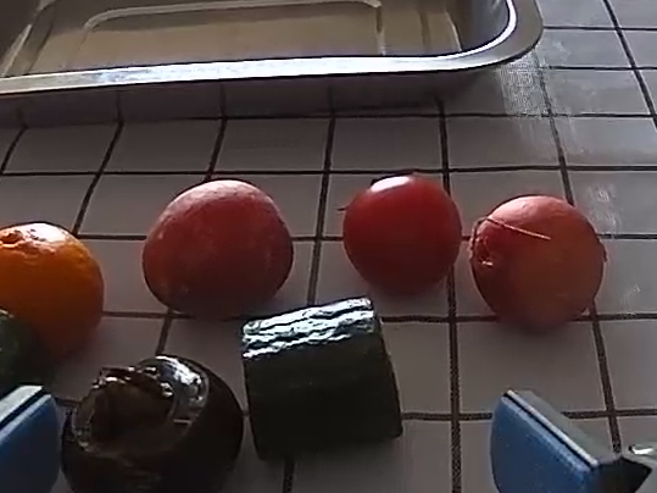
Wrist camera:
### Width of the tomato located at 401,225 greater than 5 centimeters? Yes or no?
no

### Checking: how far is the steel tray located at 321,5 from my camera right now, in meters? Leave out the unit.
0.417

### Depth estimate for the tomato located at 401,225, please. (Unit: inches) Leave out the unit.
9.8

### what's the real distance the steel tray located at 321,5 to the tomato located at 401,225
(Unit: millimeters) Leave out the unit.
192

